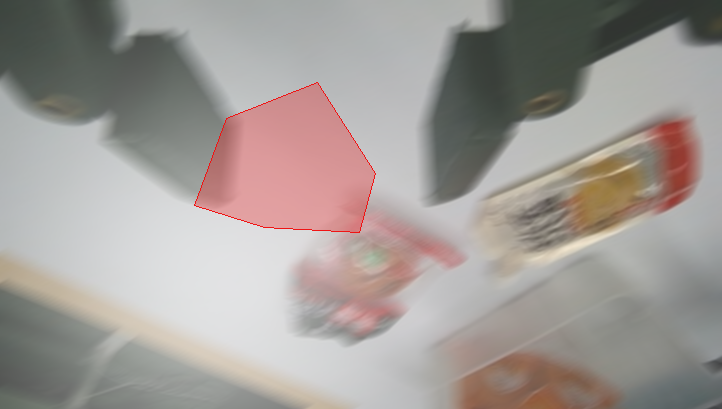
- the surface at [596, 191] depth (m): 0.28
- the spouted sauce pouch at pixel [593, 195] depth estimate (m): 0.28
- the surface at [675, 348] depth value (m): 0.35
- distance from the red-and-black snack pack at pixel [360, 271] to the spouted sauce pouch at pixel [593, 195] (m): 0.19
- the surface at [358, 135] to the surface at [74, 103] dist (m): 0.20
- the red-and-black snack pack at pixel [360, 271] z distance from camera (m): 0.31
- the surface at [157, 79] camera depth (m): 0.07
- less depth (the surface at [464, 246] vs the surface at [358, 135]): surface at [358, 135]
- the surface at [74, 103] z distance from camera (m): 0.06
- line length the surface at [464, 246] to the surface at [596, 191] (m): 0.11
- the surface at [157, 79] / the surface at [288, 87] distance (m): 0.18
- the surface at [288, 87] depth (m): 0.24
